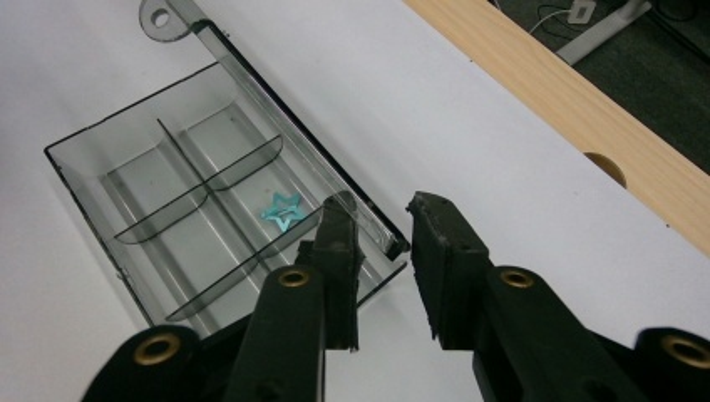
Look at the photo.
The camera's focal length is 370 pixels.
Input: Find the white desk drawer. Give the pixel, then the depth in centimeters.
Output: No white desk drawer in this image
Input: What is the true 3D distance from the surface at (64, 111) to the surface at (603, 49)? I need it in centimeters.
Output: 155.7
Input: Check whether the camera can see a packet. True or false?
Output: False
